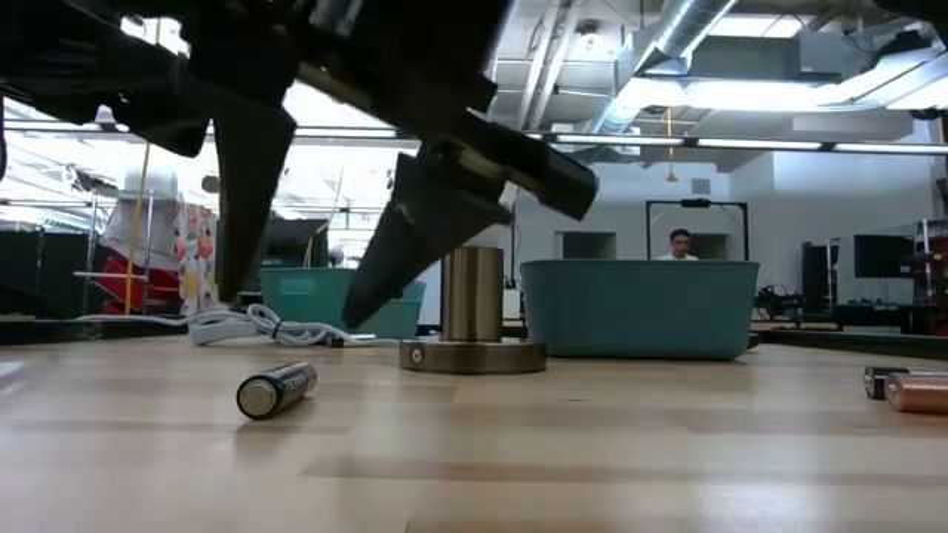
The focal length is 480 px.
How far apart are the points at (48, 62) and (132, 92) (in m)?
0.067
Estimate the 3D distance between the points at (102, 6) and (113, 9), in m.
0.006
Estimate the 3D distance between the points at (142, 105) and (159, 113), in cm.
1.6
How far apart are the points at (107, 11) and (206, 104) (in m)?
0.097
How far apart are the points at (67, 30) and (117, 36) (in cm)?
2.9
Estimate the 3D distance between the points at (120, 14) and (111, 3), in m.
0.007
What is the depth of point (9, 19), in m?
0.224
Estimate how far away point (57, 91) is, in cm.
24.5
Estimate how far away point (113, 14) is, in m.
0.300
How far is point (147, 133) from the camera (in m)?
0.303
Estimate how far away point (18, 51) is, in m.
0.230
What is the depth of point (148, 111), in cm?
29.3
